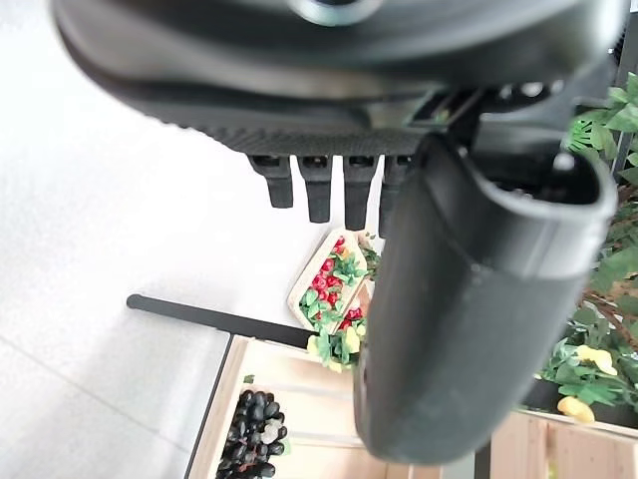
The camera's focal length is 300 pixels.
Question: Seen from the camera, which is farther off, pixel (204,321) or pixel (409,391)?
Answer: Pixel (204,321).

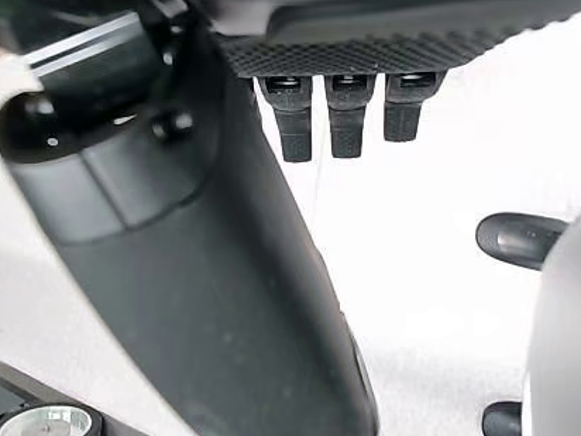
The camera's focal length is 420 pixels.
Question: Seen from the camera, which is farther off, pixel (464,405) or pixel (292,244)?
Answer: Pixel (464,405).

